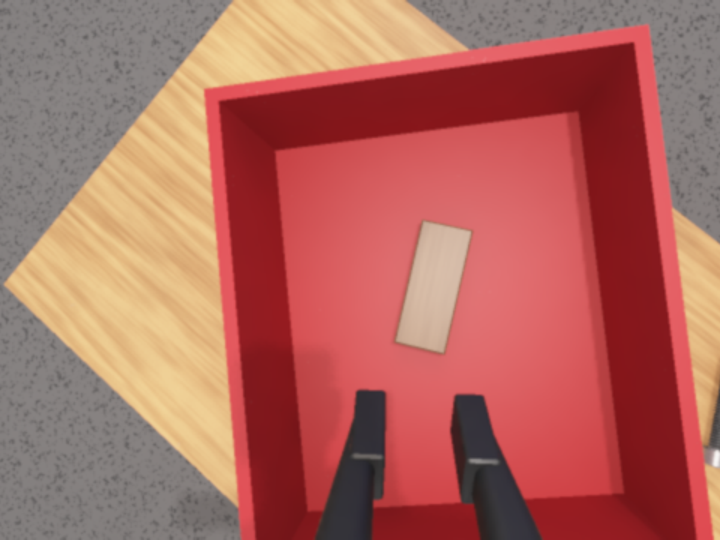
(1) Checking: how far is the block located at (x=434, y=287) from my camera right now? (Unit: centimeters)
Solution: around 27.5 cm
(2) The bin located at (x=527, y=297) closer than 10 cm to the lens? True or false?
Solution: false
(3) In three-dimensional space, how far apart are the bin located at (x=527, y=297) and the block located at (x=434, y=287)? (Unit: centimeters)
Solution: around 5.2 cm
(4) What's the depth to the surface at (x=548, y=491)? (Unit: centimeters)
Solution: around 27.6 cm
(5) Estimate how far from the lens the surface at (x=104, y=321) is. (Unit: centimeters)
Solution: around 31.9 cm
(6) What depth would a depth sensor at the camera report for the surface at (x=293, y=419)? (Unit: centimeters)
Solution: around 28.5 cm
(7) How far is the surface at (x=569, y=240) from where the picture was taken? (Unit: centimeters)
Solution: around 28.0 cm
